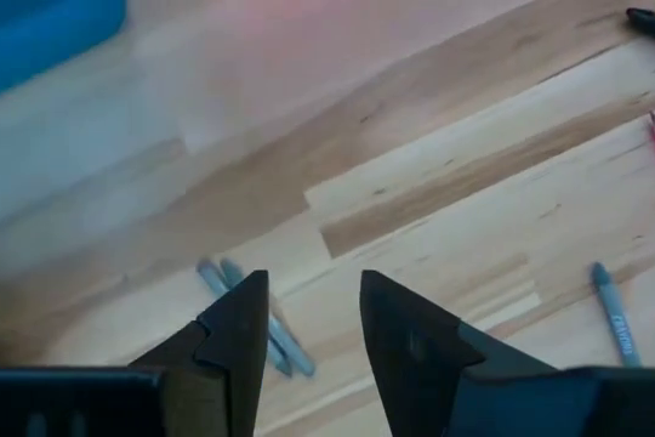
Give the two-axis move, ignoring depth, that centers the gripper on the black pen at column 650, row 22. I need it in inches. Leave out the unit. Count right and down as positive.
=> 7.7, -3.4
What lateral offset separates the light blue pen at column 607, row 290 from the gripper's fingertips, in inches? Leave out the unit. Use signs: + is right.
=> 7.8
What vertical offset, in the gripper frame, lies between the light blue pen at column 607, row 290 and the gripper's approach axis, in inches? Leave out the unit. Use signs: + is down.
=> 2.8
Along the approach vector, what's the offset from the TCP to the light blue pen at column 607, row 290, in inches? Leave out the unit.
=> 4.9
